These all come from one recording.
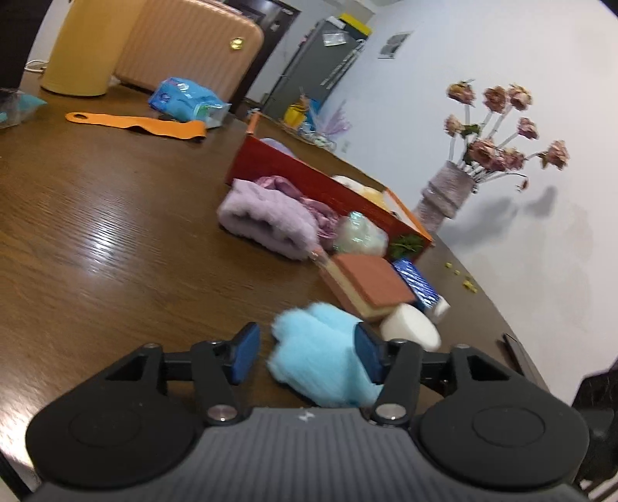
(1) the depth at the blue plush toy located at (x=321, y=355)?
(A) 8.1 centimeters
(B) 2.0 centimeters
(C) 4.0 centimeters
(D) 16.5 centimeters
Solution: (D)
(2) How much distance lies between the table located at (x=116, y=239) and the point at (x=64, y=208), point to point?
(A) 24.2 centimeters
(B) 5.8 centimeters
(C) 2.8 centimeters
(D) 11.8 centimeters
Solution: (B)
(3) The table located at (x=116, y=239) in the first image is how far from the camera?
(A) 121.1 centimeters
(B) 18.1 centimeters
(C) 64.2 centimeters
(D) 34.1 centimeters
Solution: (B)
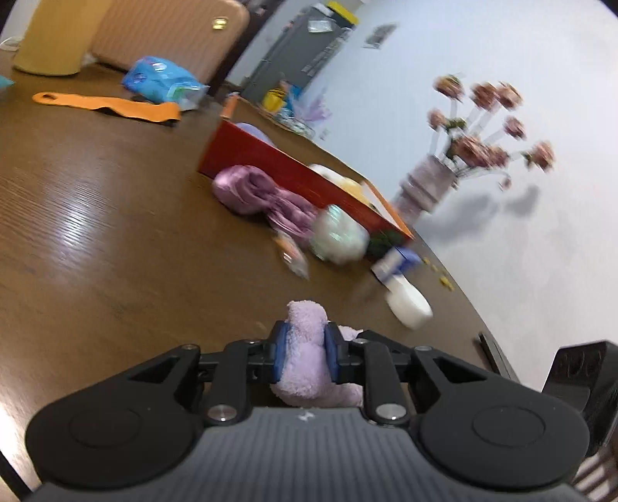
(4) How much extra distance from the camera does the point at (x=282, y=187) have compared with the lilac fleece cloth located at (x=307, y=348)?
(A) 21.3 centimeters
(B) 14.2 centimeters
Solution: (A)
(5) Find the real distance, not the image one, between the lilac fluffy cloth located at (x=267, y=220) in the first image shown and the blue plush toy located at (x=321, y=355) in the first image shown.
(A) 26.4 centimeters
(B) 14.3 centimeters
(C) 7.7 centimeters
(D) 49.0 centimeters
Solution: (B)
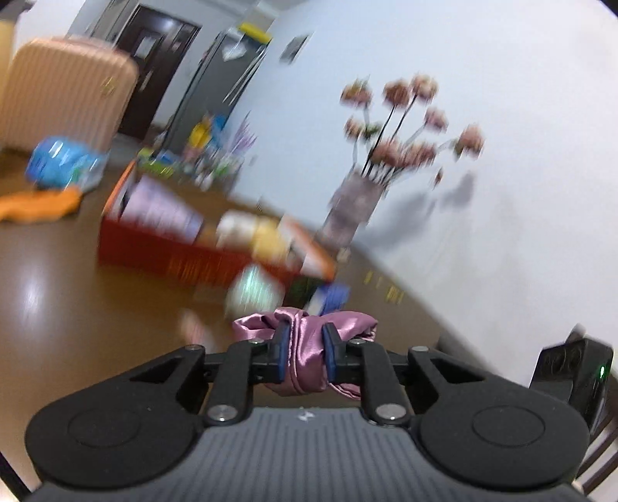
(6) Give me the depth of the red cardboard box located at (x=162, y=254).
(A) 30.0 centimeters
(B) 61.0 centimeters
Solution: (A)
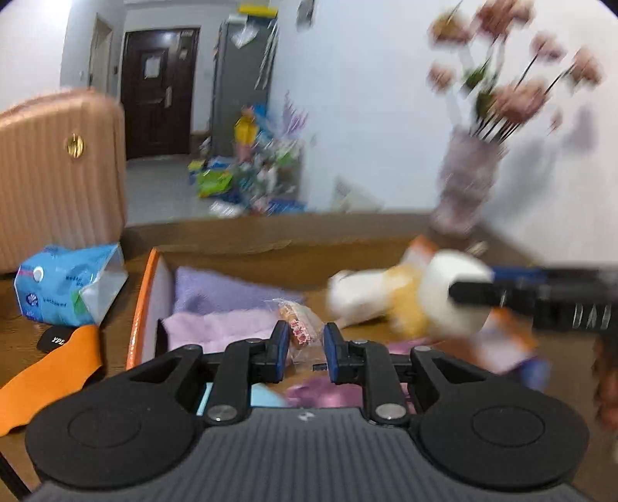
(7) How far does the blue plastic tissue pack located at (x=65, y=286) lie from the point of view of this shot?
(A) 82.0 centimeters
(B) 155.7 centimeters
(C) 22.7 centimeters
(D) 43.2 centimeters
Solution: (C)
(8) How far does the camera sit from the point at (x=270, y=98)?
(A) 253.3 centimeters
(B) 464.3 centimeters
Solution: (A)
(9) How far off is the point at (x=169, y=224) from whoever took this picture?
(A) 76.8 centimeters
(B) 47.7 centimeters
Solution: (B)
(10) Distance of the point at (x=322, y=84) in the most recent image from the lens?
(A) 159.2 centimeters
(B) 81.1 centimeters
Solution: (A)
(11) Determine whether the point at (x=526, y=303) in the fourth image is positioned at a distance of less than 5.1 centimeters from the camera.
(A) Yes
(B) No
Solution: (B)
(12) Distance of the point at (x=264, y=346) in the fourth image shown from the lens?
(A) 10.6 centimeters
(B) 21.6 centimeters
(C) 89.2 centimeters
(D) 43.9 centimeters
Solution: (A)
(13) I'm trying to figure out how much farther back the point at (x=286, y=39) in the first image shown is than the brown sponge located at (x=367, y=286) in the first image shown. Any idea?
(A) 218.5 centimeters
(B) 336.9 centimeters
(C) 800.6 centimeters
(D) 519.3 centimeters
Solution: (B)
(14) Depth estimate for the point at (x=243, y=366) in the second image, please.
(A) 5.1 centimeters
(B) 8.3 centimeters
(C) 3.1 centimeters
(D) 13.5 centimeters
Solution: (B)
